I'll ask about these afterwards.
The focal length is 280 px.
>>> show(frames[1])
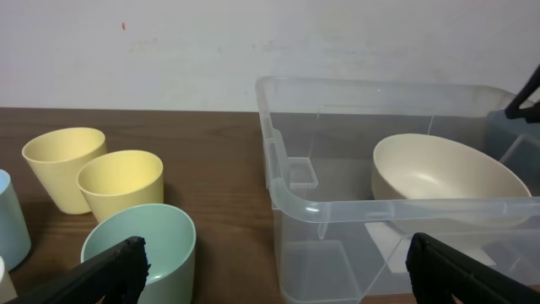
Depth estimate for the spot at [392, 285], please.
23.6 cm from the camera.
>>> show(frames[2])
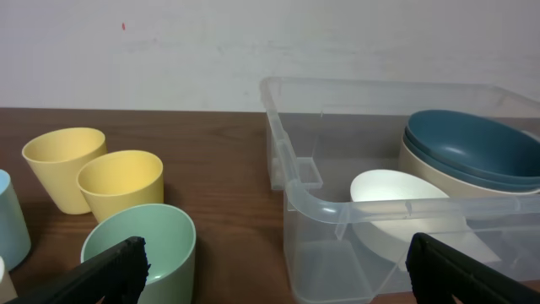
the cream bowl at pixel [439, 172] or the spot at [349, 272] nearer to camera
The spot at [349, 272] is closer.
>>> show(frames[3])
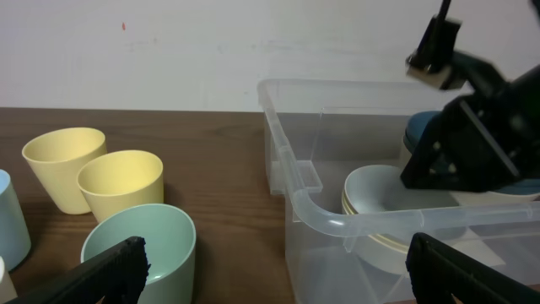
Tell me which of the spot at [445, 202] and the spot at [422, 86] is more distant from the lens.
It would be the spot at [422, 86].
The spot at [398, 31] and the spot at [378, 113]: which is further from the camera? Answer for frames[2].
It's the spot at [398, 31].
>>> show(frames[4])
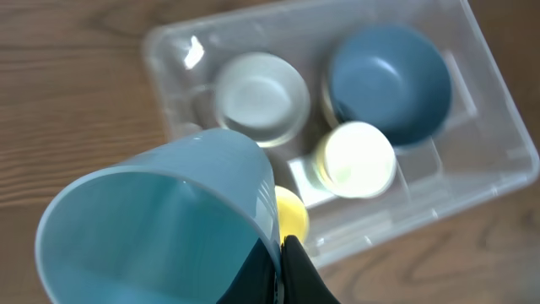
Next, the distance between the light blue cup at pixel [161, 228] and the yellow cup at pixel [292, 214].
I get 17.0 cm.
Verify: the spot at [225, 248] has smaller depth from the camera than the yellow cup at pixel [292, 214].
Yes
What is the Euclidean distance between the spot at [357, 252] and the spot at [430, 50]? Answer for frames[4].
Close to 29.5 cm.
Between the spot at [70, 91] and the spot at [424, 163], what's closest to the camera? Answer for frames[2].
The spot at [424, 163] is the nearer one.
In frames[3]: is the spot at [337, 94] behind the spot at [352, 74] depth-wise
No
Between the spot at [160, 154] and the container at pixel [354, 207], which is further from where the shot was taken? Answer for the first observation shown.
It would be the spot at [160, 154].
